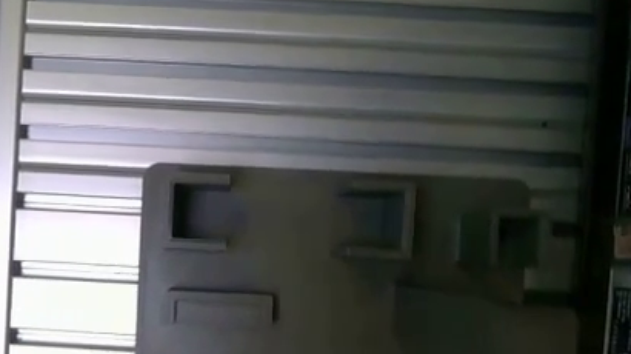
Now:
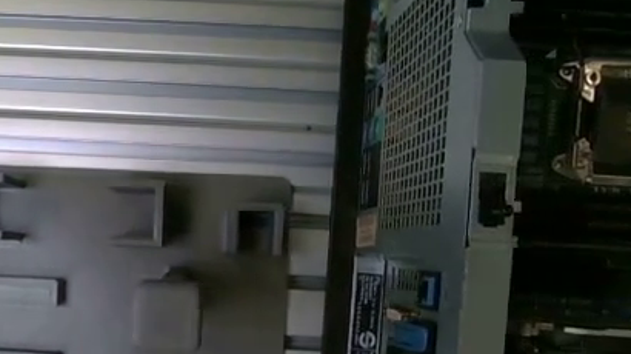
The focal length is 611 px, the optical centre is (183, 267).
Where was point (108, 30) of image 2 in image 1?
[321, 12]
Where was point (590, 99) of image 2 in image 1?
out of view
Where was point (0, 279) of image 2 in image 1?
[205, 295]
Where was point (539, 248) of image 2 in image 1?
out of view
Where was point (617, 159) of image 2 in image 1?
out of view
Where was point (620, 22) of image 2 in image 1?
out of view
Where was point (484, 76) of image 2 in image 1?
out of view
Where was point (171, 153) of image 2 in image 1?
[392, 152]
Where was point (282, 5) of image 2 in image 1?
out of view
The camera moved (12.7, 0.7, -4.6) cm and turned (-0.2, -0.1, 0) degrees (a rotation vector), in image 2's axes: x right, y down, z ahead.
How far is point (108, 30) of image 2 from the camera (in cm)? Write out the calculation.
Same point in image 1: (321, 12)
Lens distortion: small
Without the rotation = (321, 12) rotated by (0.2, 0.1, 0) degrees = (322, 9)
Shift in x = 322 - 108 = 214 px
Pixels from centre = 322 - 183 = 139 px
Depth = (focal length · move right - pixels from centre · move ahead) / shift = (611 · 12.7 - 139 · (-4.6)) / 214 = (7759.7 - (-639.4)) / 214 = 8399.1 / 214 = 39.2 cm
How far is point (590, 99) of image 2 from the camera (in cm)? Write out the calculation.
Same point in image 1: out of view, so can't triangulate
Estimated depth ≈ 36.2 cm
